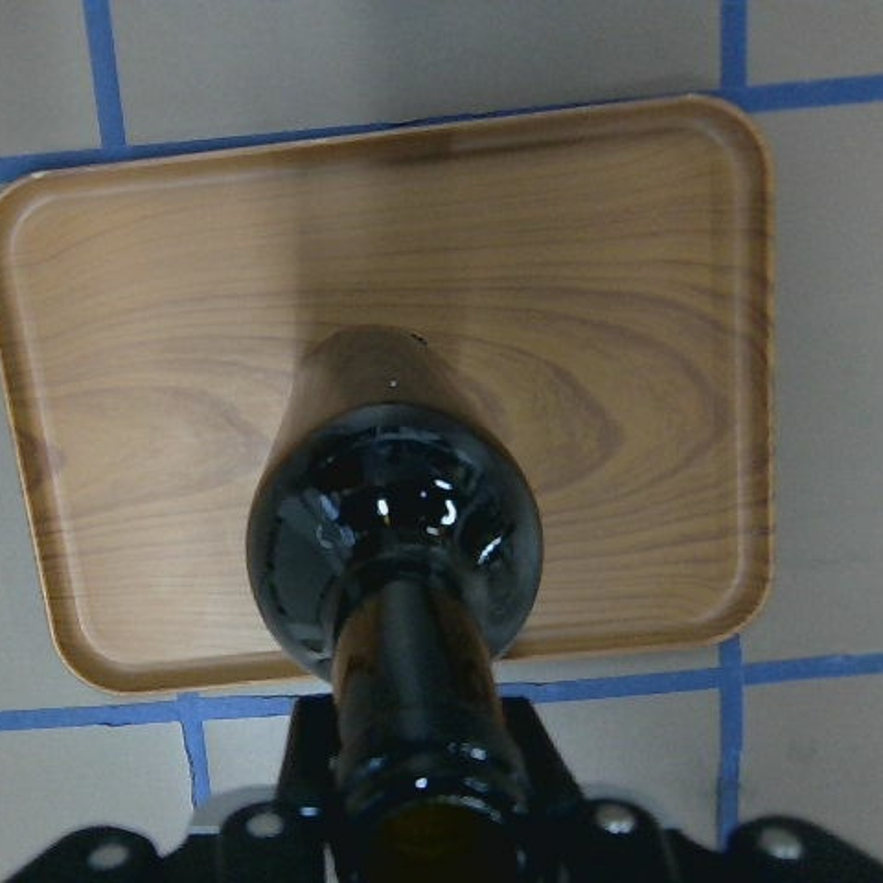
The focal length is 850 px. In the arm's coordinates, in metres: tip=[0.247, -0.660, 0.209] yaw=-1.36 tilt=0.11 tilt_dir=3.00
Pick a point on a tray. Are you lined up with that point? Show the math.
Tray: at (574, 256)
Where the gripper would land: (392, 481)
Gap right in the picture ≈ 0.072 m
Gap up in the picture ≈ 0.093 m
Picture right, in the arm's axes = (cos(yaw), sin(yaw)) = (cos(-1.36), sin(-1.36)) = (0.209, -0.978)
Picture up, in the arm's axes = (-sin(yaw), cos(yaw)) = (0.978, 0.209)
Move = gap right × picture right + gap up × picture up = 0.072 × (0.209, -0.978) + 0.093 × (0.978, 0.209) = (0.106, -0.051) m
New position = tip + move = (0.247, -0.660) + (0.106, -0.051) = (0.353, -0.711) m
Distance to move = √(0.106² + (-0.051)²) = 0.118 m
Lined up (within 0.02 m)? 0.118 ≥ 0.02, so no
